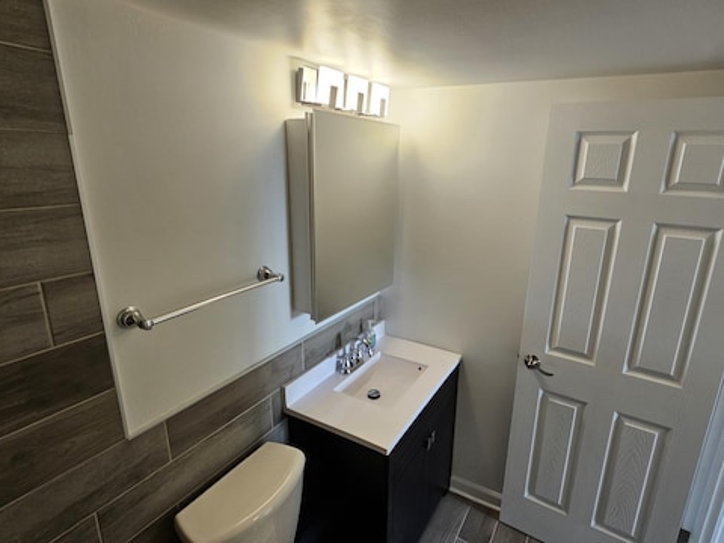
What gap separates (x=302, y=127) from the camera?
4.54 feet

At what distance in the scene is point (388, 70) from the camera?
4.94ft

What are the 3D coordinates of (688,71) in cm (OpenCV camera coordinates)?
(119, -72, 129)

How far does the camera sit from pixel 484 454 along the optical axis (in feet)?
6.73

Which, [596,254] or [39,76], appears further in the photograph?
[596,254]

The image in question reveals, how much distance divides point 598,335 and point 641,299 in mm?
216

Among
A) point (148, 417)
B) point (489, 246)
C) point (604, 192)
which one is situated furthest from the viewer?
point (489, 246)

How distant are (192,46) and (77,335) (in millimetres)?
812

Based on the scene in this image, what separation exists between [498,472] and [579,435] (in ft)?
1.96

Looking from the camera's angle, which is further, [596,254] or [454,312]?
[454,312]

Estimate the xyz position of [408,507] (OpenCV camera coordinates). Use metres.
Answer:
(0.21, 1.03, 1.66)

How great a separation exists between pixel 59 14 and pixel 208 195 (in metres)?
0.50

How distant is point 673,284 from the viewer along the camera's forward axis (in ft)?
4.28

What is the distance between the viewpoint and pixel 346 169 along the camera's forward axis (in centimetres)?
152

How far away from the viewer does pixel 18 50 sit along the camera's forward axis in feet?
2.63

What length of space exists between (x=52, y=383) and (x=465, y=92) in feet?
5.77

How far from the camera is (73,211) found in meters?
0.92

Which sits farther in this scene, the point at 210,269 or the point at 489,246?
the point at 489,246

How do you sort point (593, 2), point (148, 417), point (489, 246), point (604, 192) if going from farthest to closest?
point (489, 246), point (604, 192), point (148, 417), point (593, 2)

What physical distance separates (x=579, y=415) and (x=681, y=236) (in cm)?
85

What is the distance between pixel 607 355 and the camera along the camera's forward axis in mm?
1476

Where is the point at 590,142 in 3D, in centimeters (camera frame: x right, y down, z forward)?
(85, -48, 136)

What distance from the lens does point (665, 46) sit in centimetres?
104
